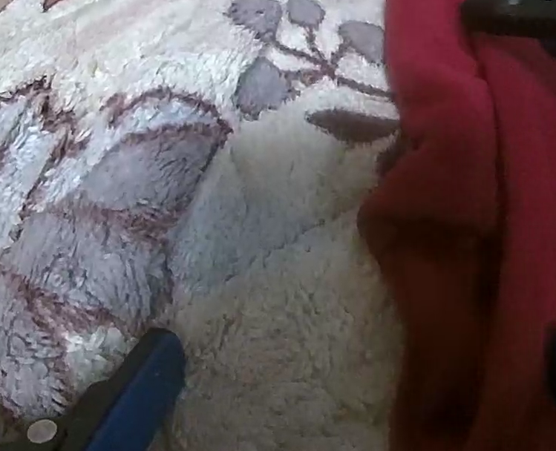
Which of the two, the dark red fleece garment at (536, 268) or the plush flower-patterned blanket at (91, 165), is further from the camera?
the plush flower-patterned blanket
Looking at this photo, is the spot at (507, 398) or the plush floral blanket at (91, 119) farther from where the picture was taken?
the plush floral blanket at (91, 119)
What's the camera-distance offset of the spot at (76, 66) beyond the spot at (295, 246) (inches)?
1.1 inches
